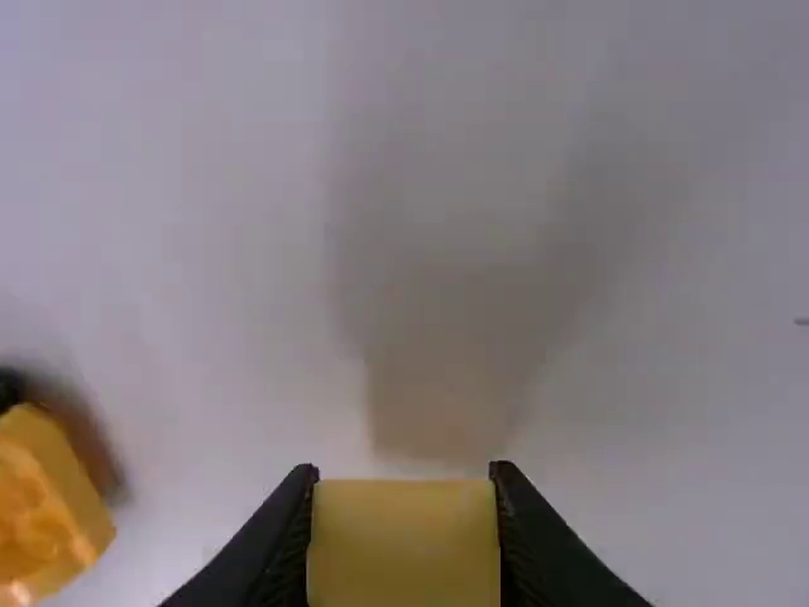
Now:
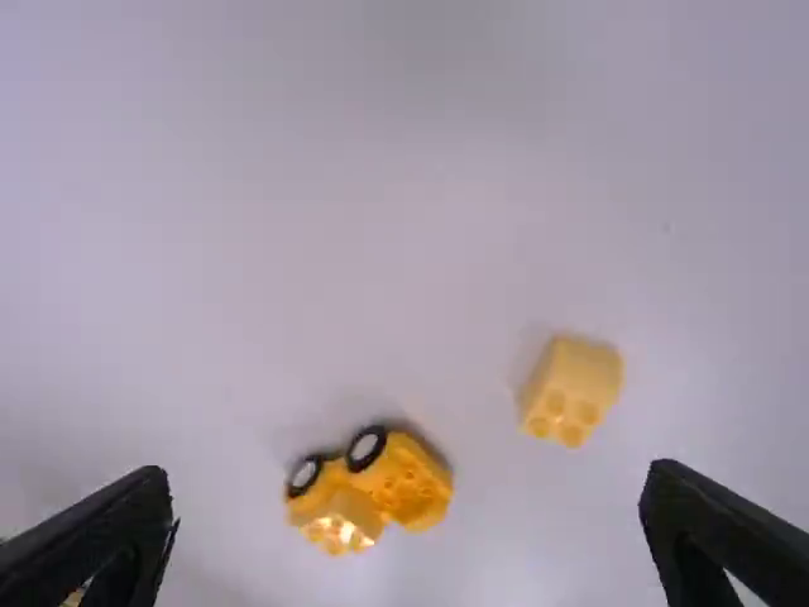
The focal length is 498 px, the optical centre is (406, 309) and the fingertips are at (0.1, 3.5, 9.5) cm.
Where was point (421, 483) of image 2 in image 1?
[41, 526]
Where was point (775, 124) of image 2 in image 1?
out of view
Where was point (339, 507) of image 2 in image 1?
out of view
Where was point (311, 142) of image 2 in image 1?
out of view
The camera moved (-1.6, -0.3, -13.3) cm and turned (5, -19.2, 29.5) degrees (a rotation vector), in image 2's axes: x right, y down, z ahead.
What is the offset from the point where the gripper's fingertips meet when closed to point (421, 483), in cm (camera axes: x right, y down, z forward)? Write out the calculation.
In image 1: (41, 526)
Lens distortion: small
Corrected for the turn = (41, 526) rotated by (-5, 19.2, -29.5) degrees = (379, 649)
Shift in y = 649 - 483 = 166 px
Pixels from centre = 649 - 309 = 340 px
Depth = (focal length * move down - pixels from centre * move ahead) / shift = (498 * (-0.3) - 340 * (-13.3)) / 166 = (-149.4 - (-4522)) / 166 = 4372.6 / 166 = 26.3 cm
Right of the camera = (x - centre x) * depth / focal length = (421 - 406) * 26.3 / 498 = 0.8 cm
Down from the camera = (y - centre y) * depth / focal length = (483 - 309) * 26.3 / 498 = 9.2 cm
From the fingertips = (right, down, depth) - fingertips = (0.8, 9.2, 26.3) - (0.1, 3.5, 9.5) = (0.7, 5.7, 16.8) cm
If I closed now, would that point be between the fingertips? no
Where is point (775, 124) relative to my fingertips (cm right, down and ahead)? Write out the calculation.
In image 1: out of view, so can't triangulate
Depth by eye ~ 17.0 cm
Right of the camera ~ 12.8 cm
Down from the camera ~ -6.4 cm
From the fingertips = (right, down, depth) - fingertips = (12.8, -6.4, 17.0) - (0.1, 3.5, 9.5) = (12.7, -9.9, 7.5) cm
If I closed now, would that point be between the fingertips? no
